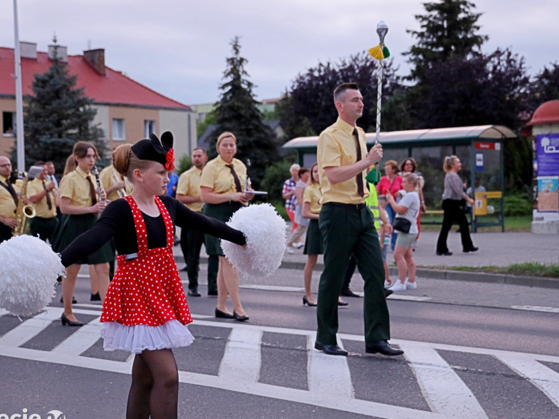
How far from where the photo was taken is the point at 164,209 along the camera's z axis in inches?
160

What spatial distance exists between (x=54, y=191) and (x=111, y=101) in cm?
4442

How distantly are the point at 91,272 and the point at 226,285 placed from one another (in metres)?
2.60

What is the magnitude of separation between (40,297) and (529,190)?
29.2 meters

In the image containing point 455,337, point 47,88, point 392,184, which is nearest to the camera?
point 455,337

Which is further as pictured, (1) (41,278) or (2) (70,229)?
(2) (70,229)

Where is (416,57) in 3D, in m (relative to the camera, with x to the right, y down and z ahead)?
(9.24, -10.28, 55.99)

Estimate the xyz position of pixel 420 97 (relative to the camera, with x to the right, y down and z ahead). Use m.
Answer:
(7.47, -5.91, 43.77)

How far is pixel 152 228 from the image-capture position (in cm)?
393

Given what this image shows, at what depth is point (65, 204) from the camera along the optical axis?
8.61m

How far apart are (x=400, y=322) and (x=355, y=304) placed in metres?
1.47

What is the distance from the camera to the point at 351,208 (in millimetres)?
6506

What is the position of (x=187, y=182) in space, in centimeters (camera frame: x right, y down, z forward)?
(-117, -34, 1064)

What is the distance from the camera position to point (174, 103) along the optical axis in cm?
5947

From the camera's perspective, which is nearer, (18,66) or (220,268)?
(220,268)

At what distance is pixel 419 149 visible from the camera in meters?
21.9

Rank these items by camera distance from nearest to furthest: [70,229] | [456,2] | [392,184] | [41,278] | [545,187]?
1. [41,278]
2. [70,229]
3. [392,184]
4. [545,187]
5. [456,2]

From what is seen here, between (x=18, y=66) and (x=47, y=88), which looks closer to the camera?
(x=18, y=66)

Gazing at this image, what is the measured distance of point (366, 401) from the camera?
5275 mm

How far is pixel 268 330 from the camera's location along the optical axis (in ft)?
25.5

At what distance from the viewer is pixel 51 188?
11.1 metres

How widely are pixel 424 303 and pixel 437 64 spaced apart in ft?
104

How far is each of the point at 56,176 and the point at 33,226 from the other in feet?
90.2
